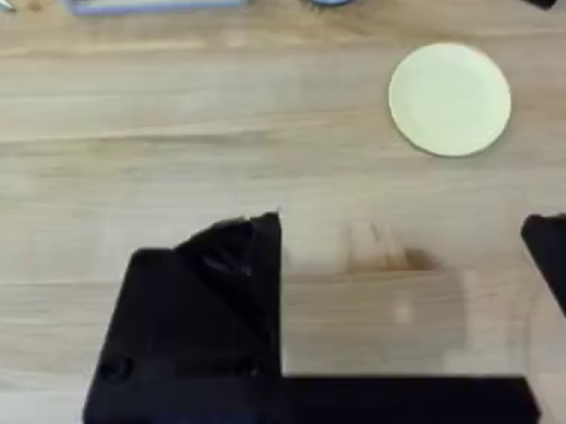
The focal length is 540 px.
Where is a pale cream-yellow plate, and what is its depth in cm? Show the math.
Position in the image: (451, 98)
Edge pixels: (389, 99), (510, 99)
Size in pixels = 510 - 389 = 121 px
Real size ≈ 11.4 cm
Distance from the camera = focal length × real size / size in pixels = 540 × 11.4 / 121 = 50.9 cm
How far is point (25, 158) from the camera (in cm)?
51.9
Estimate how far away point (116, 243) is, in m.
0.50
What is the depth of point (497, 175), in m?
0.50
